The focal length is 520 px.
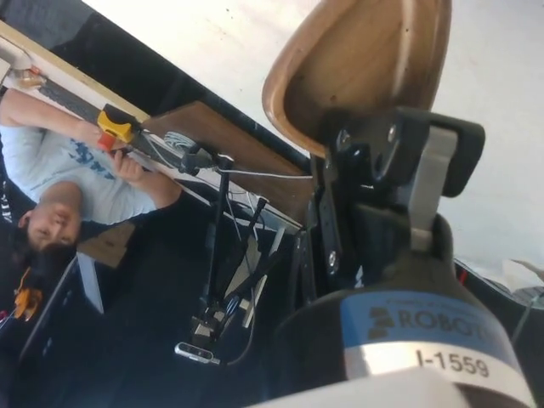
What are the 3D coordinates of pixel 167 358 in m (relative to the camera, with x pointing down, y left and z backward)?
(0.773, 0.566, -2.769)

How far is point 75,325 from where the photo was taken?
3.794 metres

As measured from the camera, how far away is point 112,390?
293.4 cm

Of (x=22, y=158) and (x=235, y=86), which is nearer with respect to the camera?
(x=235, y=86)

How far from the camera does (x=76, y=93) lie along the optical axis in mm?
1345

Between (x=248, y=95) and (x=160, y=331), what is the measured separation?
8.039 ft

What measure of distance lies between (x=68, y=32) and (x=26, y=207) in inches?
46.55

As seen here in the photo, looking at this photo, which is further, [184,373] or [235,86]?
[184,373]

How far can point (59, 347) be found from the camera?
3796 millimetres

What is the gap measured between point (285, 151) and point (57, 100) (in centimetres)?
75.3

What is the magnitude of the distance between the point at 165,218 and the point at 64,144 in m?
1.592

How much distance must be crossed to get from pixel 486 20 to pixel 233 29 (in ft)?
0.893

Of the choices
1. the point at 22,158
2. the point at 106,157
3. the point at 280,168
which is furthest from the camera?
the point at 106,157

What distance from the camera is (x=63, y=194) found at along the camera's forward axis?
1779mm

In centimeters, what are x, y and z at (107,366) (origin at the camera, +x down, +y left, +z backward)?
(91.4, 99.2, -310.3)

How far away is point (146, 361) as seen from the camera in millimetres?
2864

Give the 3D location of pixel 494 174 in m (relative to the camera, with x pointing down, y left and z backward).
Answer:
(-0.045, -0.255, -0.602)

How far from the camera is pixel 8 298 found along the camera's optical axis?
3.730 meters

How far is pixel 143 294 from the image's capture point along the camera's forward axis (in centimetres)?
320.9

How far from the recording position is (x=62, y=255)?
1.752 m

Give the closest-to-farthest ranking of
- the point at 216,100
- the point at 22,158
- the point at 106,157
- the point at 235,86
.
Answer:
the point at 235,86 → the point at 216,100 → the point at 22,158 → the point at 106,157

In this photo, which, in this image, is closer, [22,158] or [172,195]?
[22,158]

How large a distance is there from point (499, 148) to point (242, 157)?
0.662m
